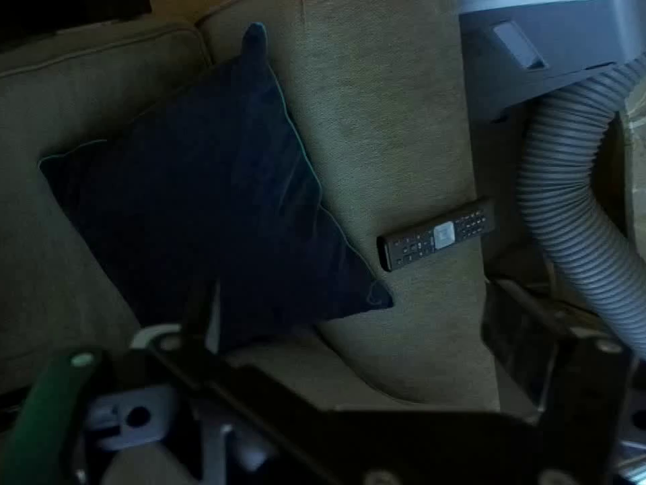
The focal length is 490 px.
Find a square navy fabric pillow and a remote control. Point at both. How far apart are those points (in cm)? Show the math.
Square navy fabric pillow: at (188, 197), depth ~ 65.9 cm
Remote control: at (418, 241), depth ~ 67.9 cm
Gap across the image ~ 31.9 cm
Depth gap = 67.9 - 65.9 = 2.0 cm
Distance = sqrt(gap across the image**2 + depth gap**2) = sqrt(31.9**2 + 2.0**2) = 32.0 cm
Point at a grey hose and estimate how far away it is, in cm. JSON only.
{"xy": [589, 250], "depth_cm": 92.1}
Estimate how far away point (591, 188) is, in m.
0.932
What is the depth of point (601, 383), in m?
0.094
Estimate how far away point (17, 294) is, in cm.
80.6
